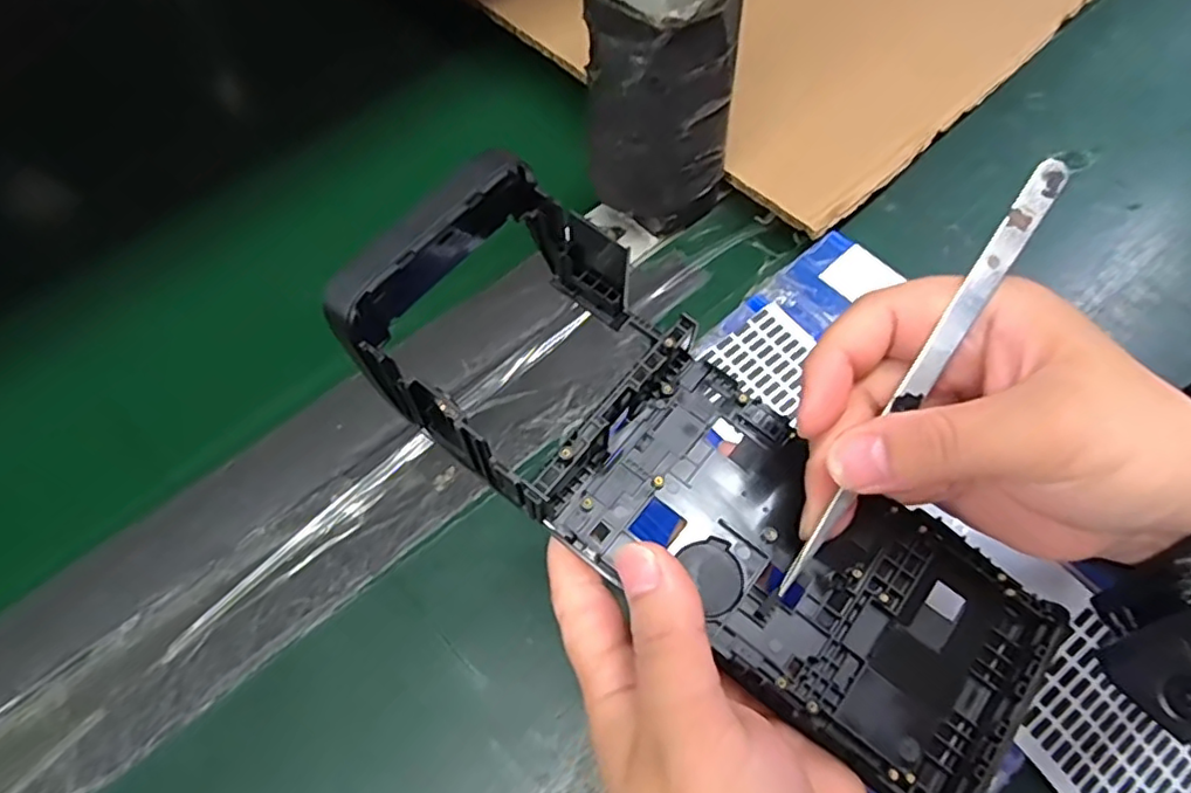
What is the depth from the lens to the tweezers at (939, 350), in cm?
18.5
